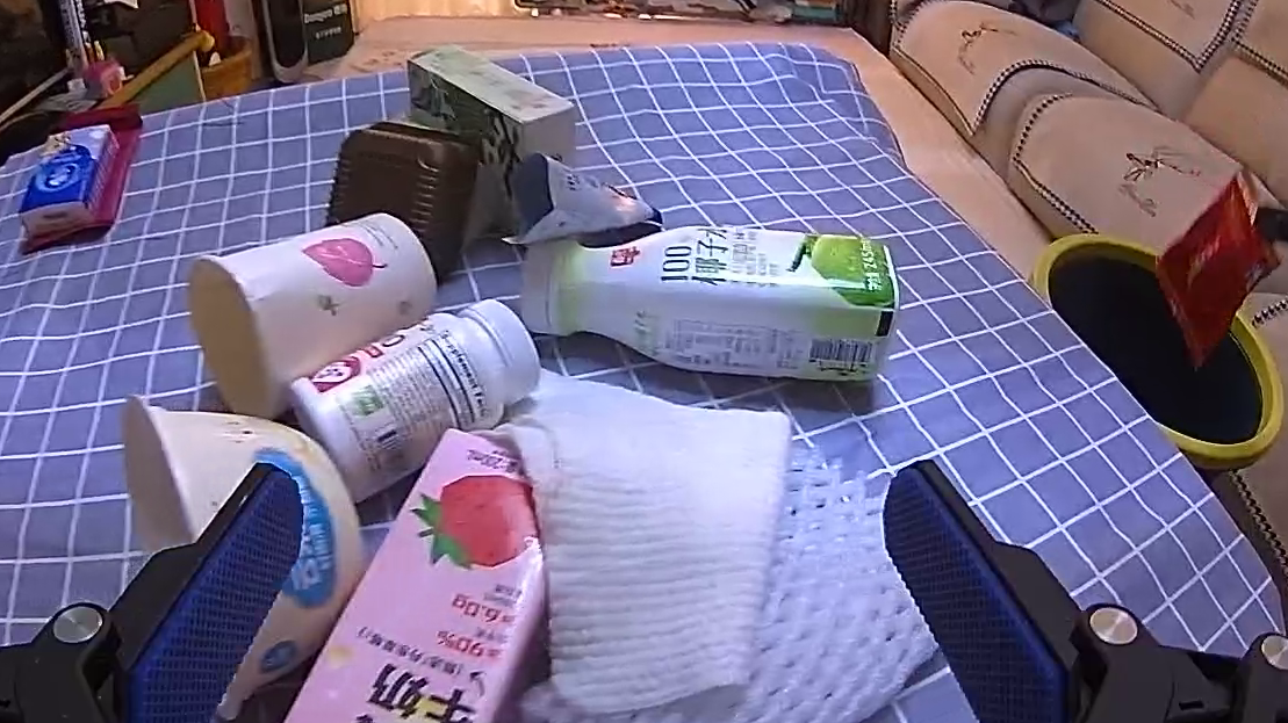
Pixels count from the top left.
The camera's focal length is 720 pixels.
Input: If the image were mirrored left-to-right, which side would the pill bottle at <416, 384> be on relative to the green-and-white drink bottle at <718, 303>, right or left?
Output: right
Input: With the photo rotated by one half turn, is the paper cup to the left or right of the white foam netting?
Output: right
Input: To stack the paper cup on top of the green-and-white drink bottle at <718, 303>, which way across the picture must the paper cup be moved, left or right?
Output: right
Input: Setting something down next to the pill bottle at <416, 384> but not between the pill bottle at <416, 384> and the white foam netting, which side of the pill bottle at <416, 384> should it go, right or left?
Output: left
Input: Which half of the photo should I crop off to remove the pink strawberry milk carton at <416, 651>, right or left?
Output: left
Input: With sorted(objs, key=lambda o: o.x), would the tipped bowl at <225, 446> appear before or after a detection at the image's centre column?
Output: before
